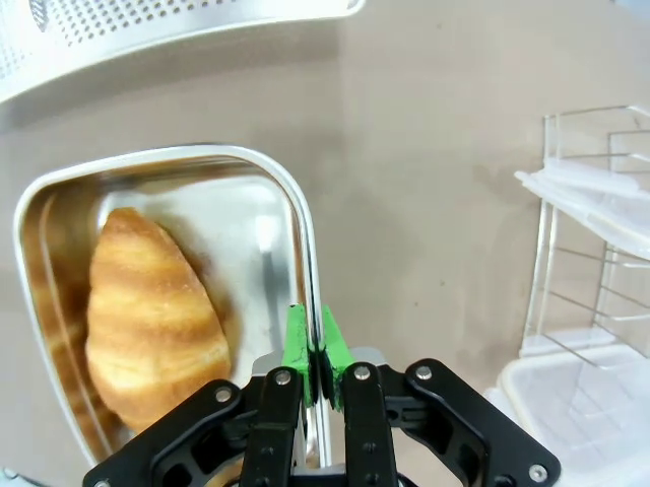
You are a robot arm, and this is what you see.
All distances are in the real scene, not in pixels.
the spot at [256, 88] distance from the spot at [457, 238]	19.5 cm
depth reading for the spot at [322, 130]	26.4 cm
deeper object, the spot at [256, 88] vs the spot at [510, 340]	the spot at [510, 340]
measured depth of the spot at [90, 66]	24.1 cm
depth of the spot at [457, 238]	28.2 cm
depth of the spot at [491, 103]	27.1 cm
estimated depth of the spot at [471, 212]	28.1 cm
